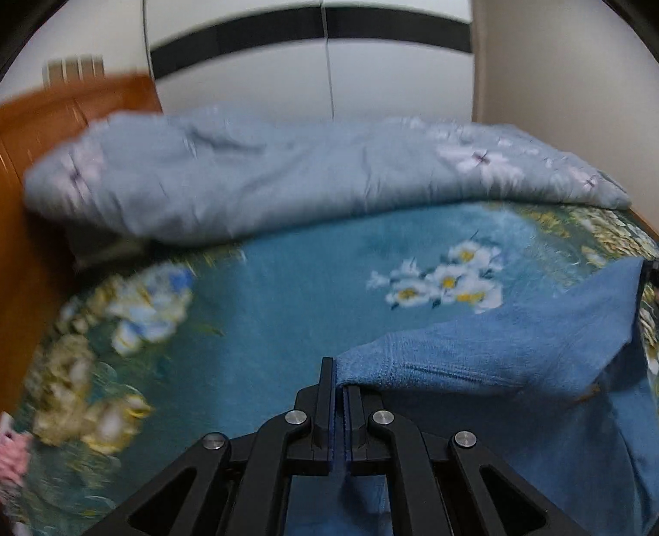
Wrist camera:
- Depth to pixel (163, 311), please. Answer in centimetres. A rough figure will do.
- 35 centimetres
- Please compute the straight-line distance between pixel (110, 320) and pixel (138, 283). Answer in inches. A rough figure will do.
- 4 inches
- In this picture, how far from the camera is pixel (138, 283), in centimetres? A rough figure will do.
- 41 centimetres
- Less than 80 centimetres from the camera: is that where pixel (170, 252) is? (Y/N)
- Y
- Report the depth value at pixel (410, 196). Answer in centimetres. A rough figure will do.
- 48 centimetres
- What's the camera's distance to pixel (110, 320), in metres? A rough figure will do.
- 0.34 metres
